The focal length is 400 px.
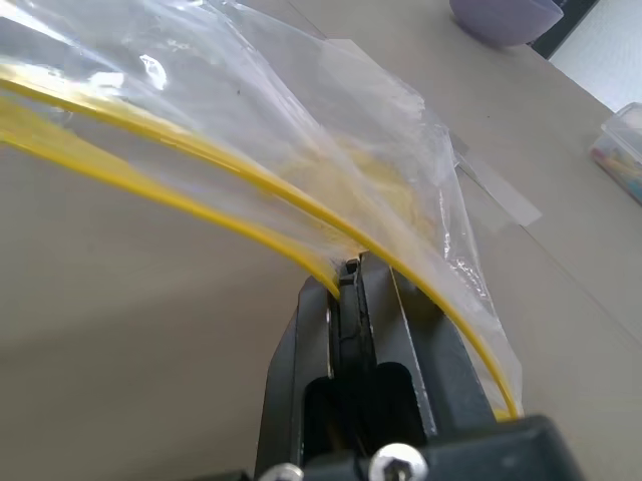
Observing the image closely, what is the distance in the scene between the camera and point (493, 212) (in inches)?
9.73

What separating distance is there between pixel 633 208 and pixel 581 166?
57 mm

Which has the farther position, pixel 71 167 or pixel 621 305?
pixel 621 305

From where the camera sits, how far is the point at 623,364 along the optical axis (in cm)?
20.1

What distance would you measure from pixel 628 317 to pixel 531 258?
6.9 centimetres

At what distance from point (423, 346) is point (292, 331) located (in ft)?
0.08

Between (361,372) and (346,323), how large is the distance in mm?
10

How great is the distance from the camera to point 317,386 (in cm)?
6.2

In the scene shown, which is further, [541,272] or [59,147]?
[541,272]

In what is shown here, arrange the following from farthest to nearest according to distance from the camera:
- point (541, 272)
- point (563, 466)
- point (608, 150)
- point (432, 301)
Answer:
point (608, 150) > point (541, 272) > point (432, 301) > point (563, 466)

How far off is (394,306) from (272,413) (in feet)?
0.09

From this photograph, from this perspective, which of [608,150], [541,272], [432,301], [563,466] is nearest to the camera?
[563,466]

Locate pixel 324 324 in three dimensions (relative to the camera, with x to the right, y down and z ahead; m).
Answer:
(0.001, 0.015, 0.070)

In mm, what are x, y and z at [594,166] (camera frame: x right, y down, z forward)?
(272, -72, 381)

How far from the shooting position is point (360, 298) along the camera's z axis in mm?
73

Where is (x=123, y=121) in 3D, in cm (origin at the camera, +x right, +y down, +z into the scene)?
(-3.7, -2.3, 7.5)

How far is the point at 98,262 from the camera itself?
4.71 inches

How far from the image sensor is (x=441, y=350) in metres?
0.06

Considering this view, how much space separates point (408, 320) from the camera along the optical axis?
0.07 metres

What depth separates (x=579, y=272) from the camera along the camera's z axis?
0.806ft

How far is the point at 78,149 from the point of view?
7.9 cm

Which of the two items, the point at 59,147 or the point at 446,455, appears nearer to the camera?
the point at 446,455
